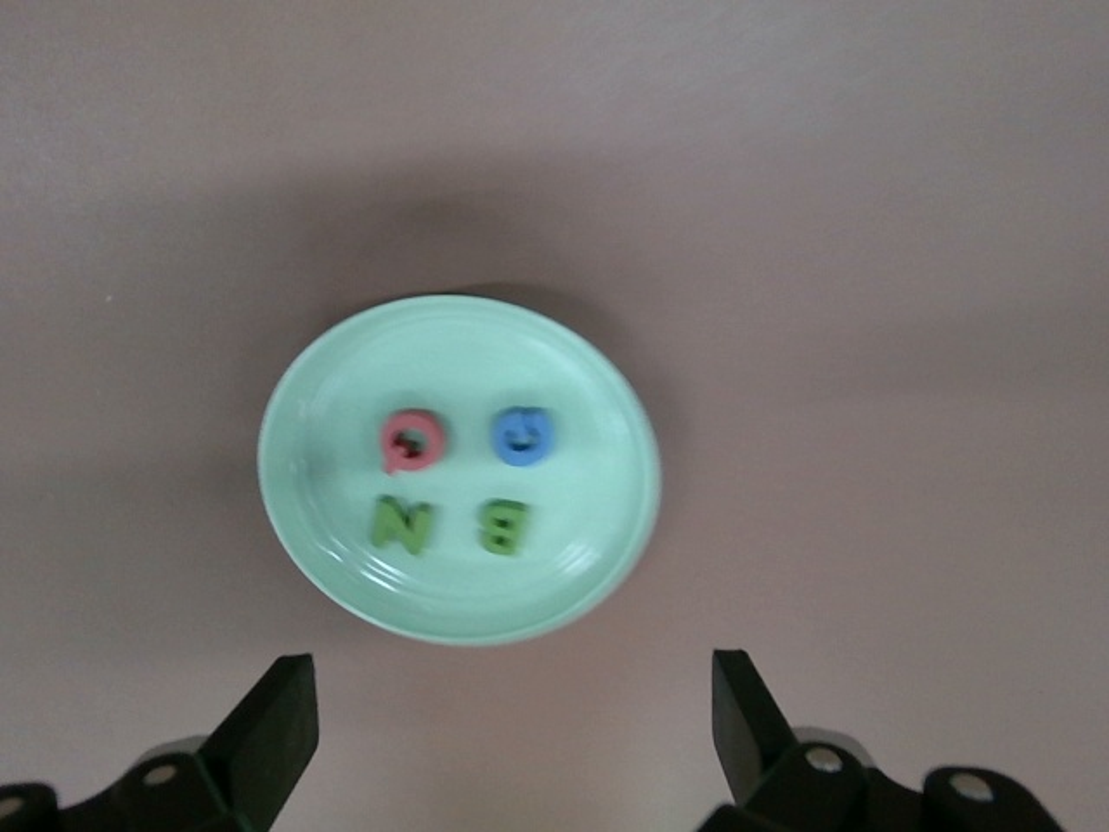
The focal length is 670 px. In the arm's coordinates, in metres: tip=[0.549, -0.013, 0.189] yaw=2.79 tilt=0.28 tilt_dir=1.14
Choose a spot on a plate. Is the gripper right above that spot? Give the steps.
Plate: pixel (297, 399)
Going straight down, the gripper lands at: (540, 390)
Error right in the picture ≈ -0.118 m
Error up in the picture ≈ 0.002 m
Picture right, in the arm's axes = (cos(yaw), sin(yaw)) = (cos(2.79), sin(2.79)) = (-0.939, 0.344)
Picture up, in the arm's axes = (-sin(yaw), cos(yaw)) = (-0.344, -0.939)
Move = error right · picture right + error up · picture up = -0.118 · (-0.939, 0.344) + 0.002 · (-0.344, -0.939) = (0.110, -0.042) m
New position = tip + move = (0.549, -0.013) + (0.110, -0.042) = (0.659, -0.055) m
Length of the move = √(0.110² + (-0.042)²) = 0.118 m
Lined up (within 0.02 m)? 0.118 ≥ 0.02, so no
